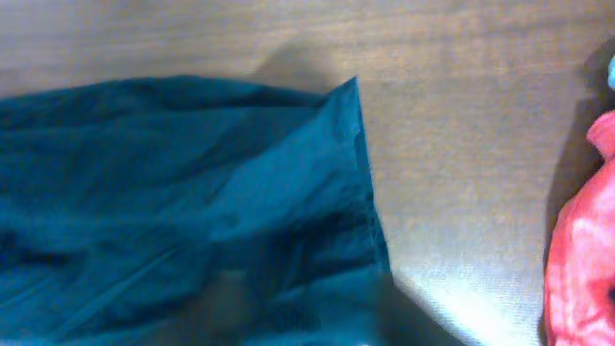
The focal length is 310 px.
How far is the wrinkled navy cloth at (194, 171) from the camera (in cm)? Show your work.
Real size ~ 21.3 cm
Edges: (194, 77), (194, 294)
Apparent size = 294 - 77 = 217 px
Depth = focal length * real size / apparent size = 310 * 21.3 / 217 = 30.4 cm
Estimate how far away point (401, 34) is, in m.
0.306
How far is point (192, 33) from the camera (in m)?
0.326
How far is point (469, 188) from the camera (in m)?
0.284
